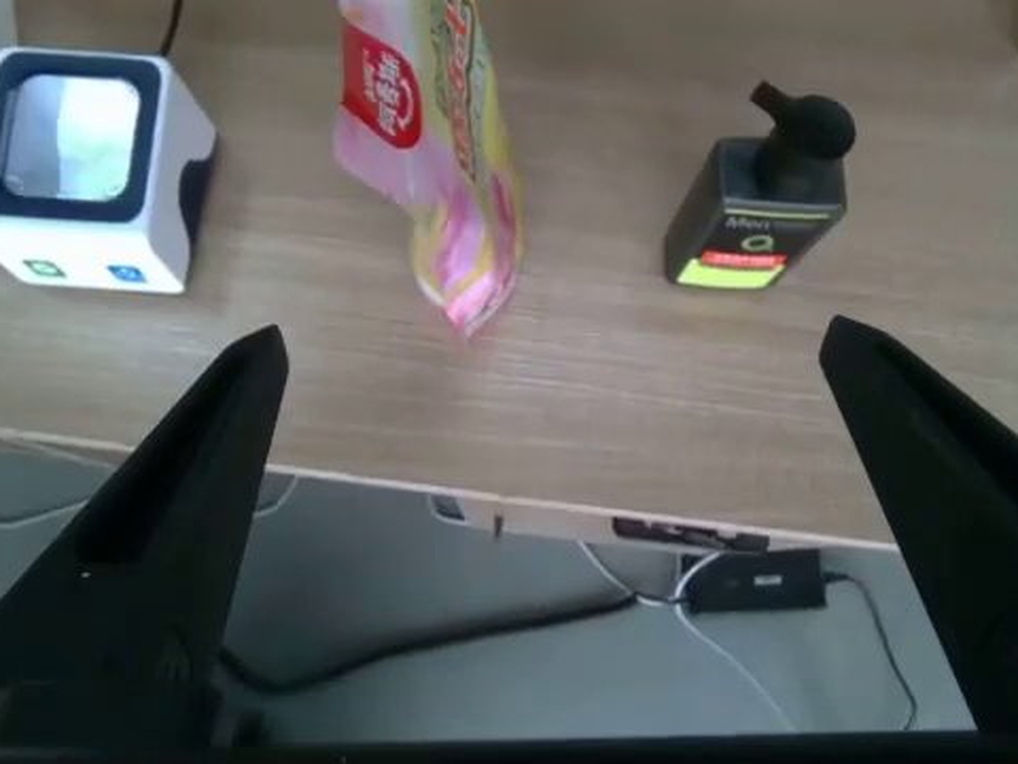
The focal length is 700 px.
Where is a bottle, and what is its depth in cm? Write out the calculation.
Position in the image: (751, 202)
Opposite edges: (703, 163), (827, 231)
Apparent span = √((827 − 703)² + (231 − 163)²) = 141 px
Physical span ≈ 6.7 cm
Depth = focal length × physical span / apparent span = 700 × 6.7 / 141 = 33.3 cm
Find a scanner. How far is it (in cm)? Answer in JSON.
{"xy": [88, 172], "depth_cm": 35.0}
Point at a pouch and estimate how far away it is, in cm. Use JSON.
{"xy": [435, 147], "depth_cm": 23.7}
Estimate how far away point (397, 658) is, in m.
1.05
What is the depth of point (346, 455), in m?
0.38
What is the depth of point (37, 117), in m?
0.35
